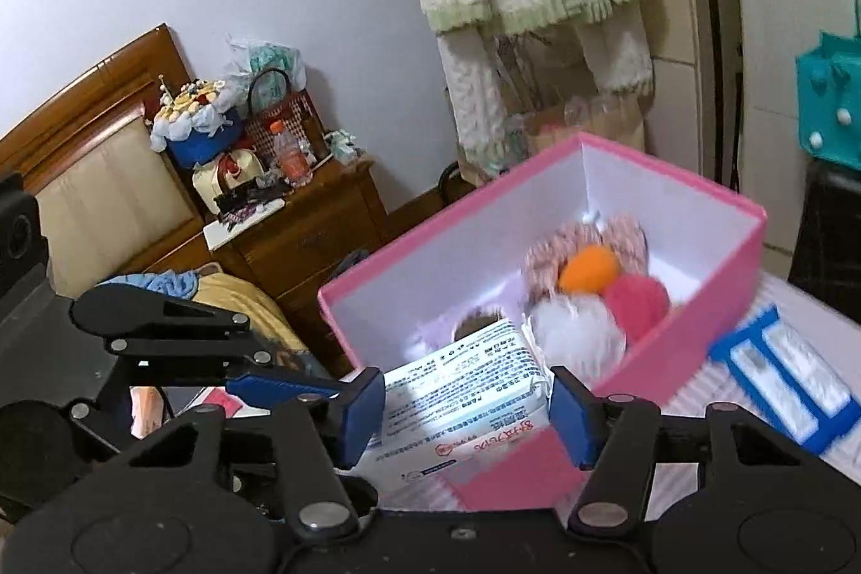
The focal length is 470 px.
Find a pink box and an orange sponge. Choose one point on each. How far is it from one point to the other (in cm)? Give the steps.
Pink box: pixel (397, 306), depth ≈ 38.8 cm
Orange sponge: pixel (594, 266), depth ≈ 36.5 cm
Difference in the image plane ≈ 16.2 cm
Depth difference = 38.8 - 36.5 = 2.3 cm
Straight-line distance = sqrt(difference in the image plane^2 + depth difference^2) = sqrt(16.2^2 + 2.3^2) = 16.4 cm
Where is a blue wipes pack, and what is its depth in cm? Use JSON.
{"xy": [798, 392], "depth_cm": 26.6}
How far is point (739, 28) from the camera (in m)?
0.867
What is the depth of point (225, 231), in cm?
102.0
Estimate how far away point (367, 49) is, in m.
1.337
